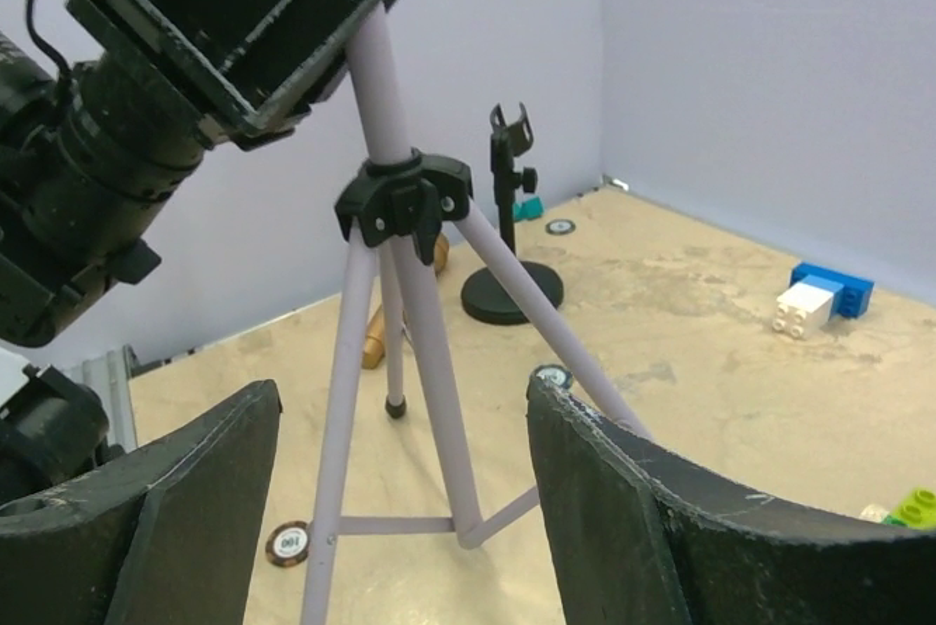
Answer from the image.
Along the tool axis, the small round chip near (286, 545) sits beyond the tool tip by 0.11 meters.
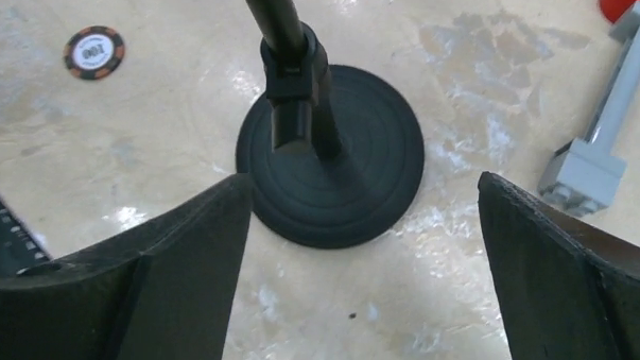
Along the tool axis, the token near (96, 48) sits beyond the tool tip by 0.17 meters.
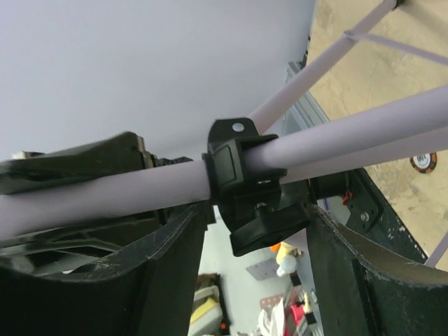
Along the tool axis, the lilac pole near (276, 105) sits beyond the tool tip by 0.07 meters.
